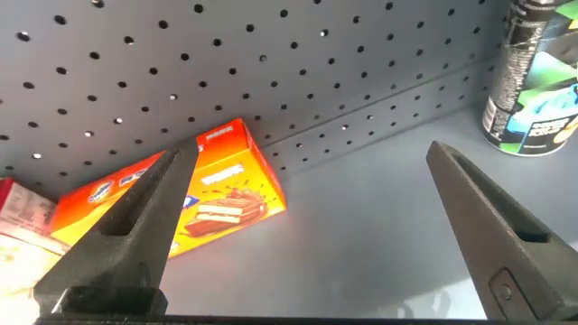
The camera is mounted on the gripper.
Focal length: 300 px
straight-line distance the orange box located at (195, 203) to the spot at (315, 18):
177 millimeters
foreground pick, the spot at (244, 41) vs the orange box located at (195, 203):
The spot at (244, 41)
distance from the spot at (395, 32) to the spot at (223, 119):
156 millimeters
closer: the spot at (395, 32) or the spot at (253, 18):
The spot at (253, 18)
